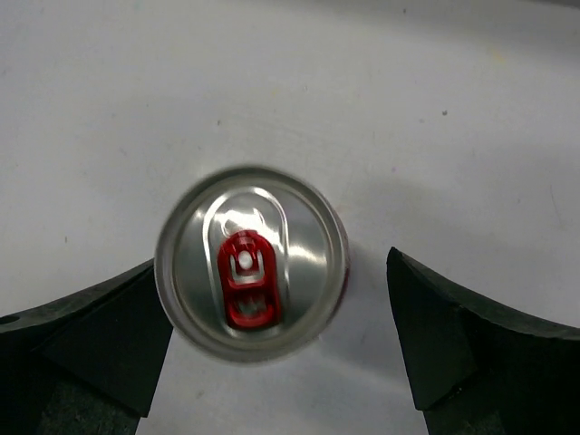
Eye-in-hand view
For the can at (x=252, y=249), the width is 4.9 cm.
